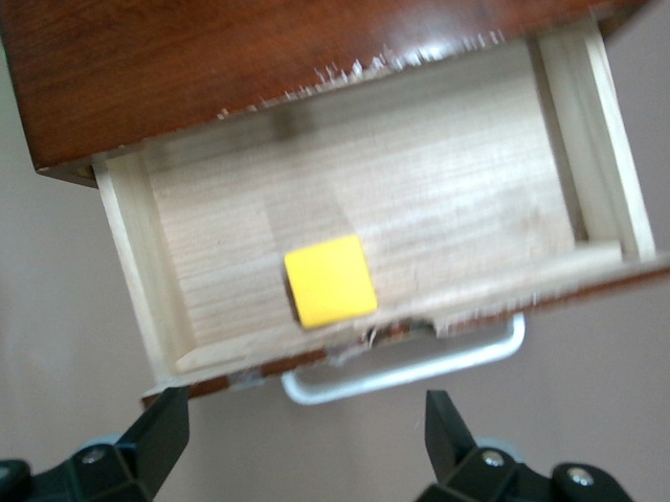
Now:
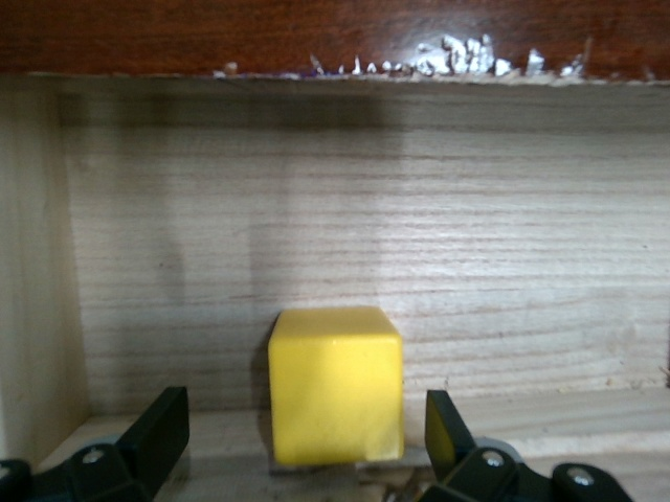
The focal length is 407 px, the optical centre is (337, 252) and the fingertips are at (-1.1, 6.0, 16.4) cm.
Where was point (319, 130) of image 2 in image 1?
[292, 136]
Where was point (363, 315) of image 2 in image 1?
[344, 240]
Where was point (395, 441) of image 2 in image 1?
[371, 301]
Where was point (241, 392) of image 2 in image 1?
[284, 311]
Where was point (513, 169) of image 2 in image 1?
[420, 125]
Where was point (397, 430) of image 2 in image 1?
[370, 295]
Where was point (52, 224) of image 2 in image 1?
[155, 230]
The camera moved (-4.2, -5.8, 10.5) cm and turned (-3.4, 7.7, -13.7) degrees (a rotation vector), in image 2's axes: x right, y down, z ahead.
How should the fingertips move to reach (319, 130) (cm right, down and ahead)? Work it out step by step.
Match in image 1: (292, 136)
Lens distortion: small
Without the rotation = (292, 136) rotated by (3.4, -7.7, 13.7) degrees = (268, 93)
Shift in x = 268 - 319 = -51 px
Pixels from centre = 268 - 337 = -69 px
Depth = (focal length · move right - pixels from centre · move ahead) / shift = (407 · (-4.2) - (-69) · 10.5) / (-51) = (-1709.4 - (-724.5)) / (-51) = -984.9 / (-51) = 19.3 cm
Right of the camera = (x - centre x) · depth / focal length = (319 - 337) · 19.3 / 407 = -0.9 cm
Down from the camera = (y - centre y) · depth / focal length = (130 - 252) · 19.3 / 407 = -5.8 cm
From the fingertips = (right, down, depth) - fingertips = (-0.9, -5.8, 19.3) - (-1.1, 6.0, 16.4) = (0.2, -11.8, 2.9) cm
Would the fingertips close on that exact spot? no
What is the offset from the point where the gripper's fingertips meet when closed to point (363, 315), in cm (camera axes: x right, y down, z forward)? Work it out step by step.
Match in image 1: (344, 240)
Lens distortion: small
Without the rotation = (344, 240) rotated by (3.4, -7.7, 13.7) degrees = (295, 211)
Shift in y = 211 - 315 = -104 px
Pixels from centre = 211 - 252 = -41 px
Depth = (focal length · move down - pixels from centre · move ahead) / shift = (407 · (-5.8) - (-41) · 10.5) / (-104) = (-2360.6 - (-430.5)) / (-104) = -1930.1 / (-104) = 18.6 cm
Right of the camera = (x - centre x) · depth / focal length = (363 - 337) · 18.6 / 407 = 1.2 cm
Down from the camera = (y - centre y) · depth / focal length = (315 - 252) · 18.6 / 407 = 2.9 cm
From the fingertips = (right, down, depth) - fingertips = (1.2, 2.9, 18.6) - (-1.1, 6.0, 16.4) = (2.3, -3.1, 2.2) cm
Would the fingertips close on that exact spot? no
